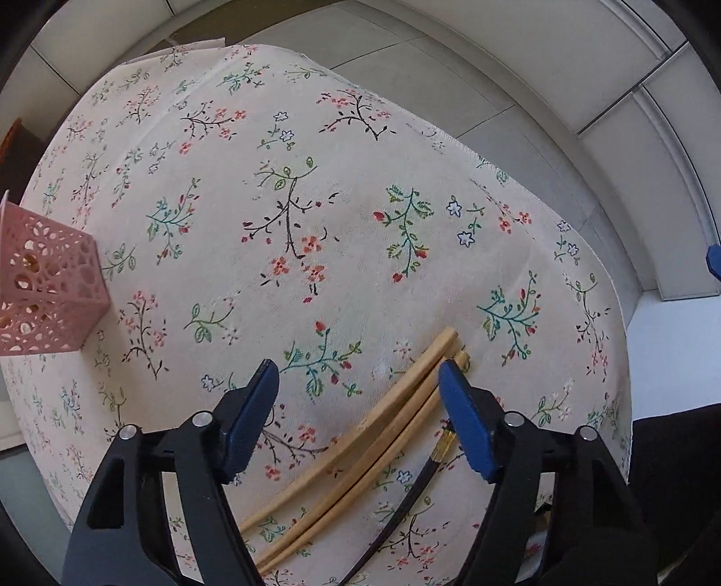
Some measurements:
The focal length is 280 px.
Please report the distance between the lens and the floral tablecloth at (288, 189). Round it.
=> 6 inches
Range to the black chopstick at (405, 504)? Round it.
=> 5 inches
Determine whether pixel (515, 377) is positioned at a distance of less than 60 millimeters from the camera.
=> no
